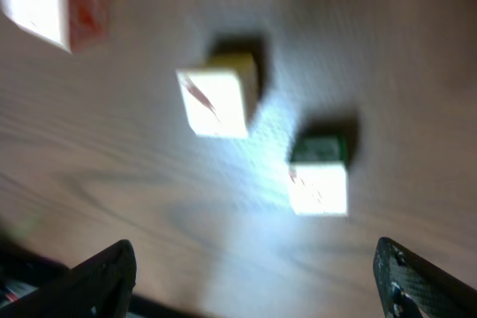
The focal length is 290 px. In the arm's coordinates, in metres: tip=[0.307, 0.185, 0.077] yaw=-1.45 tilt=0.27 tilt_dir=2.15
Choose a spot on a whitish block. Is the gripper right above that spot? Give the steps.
Whitish block: at (68, 22)
Going straight down, the gripper lands at: (286, 140)
Error right in the image ≈ -0.103 m
Error up in the image ≈ 0.064 m
Image right, in the arm's axes = (cos(yaw), sin(yaw)) = (cos(-1.45), sin(-1.45)) = (0.121, -0.993)
Image up, in the arm's axes = (-sin(yaw), cos(yaw)) = (0.993, 0.121)
Move = error right × image right + error up × image up = -0.103 × (0.121, -0.993) + 0.064 × (0.993, 0.121) = (0.051, 0.110) m
Target = tip + move = (0.307, 0.185) + (0.051, 0.110) = (0.358, 0.295) m
Distance to move = √(0.051² + 0.110²) = 0.121 m
Lined up (within 0.02 m)? 0.121 ≥ 0.02, so no
